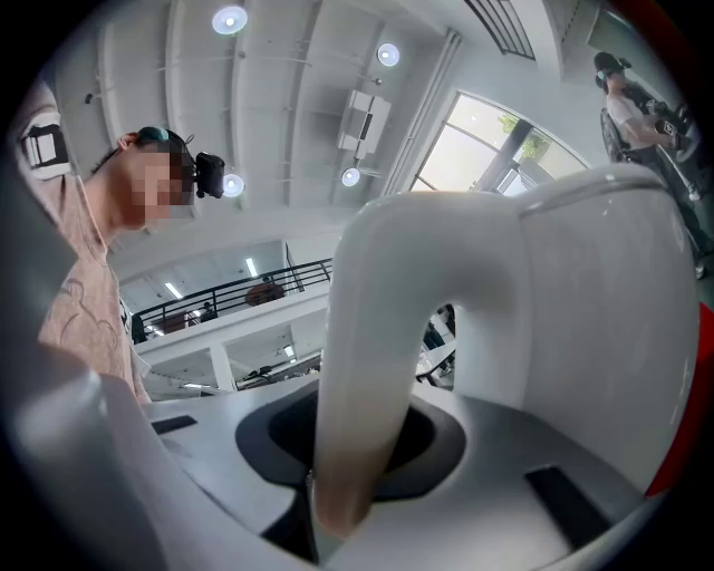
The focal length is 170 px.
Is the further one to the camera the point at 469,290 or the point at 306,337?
the point at 306,337

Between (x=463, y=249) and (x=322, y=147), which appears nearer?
(x=463, y=249)

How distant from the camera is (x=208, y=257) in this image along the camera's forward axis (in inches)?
132.79

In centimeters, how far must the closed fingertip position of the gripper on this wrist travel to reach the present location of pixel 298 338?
419.3

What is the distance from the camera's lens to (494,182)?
2.27 meters

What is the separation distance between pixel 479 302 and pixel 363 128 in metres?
3.62

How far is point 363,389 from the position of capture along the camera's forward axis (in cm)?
6.0

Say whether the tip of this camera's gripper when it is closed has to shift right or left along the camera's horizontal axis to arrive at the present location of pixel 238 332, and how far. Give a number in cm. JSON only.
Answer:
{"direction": "left", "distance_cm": 198.6}

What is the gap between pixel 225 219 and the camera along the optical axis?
347.0 cm

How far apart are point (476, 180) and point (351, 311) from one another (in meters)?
3.94

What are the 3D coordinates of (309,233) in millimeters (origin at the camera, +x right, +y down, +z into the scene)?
(-1188, -1259, 4055)

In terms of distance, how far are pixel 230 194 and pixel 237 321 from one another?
224.6 cm

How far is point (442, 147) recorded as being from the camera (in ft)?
9.23

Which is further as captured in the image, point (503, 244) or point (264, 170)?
point (264, 170)

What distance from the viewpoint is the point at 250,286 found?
3.25 m

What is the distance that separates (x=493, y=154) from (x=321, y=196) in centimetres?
402.1

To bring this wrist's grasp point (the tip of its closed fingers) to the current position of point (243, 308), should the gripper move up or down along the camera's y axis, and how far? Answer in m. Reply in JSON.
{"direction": "down", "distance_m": 0.444}

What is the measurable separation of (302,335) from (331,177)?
3.98 metres

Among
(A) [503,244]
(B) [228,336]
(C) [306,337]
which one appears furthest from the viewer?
(C) [306,337]

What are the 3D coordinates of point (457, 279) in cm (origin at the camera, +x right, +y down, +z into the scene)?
(4.3, -0.2, 6.5)

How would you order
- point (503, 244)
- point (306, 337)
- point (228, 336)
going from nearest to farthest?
point (503, 244)
point (228, 336)
point (306, 337)

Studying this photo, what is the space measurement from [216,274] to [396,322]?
549.0cm

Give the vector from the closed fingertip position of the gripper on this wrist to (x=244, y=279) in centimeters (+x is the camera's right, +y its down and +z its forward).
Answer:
(-236.4, -14.4, 308.2)

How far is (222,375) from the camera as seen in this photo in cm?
199.0

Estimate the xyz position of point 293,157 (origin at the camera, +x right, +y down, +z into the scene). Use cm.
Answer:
(-137.9, -276.4, 306.5)

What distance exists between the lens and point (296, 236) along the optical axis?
155.16 inches

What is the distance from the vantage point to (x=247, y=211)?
146.92 inches
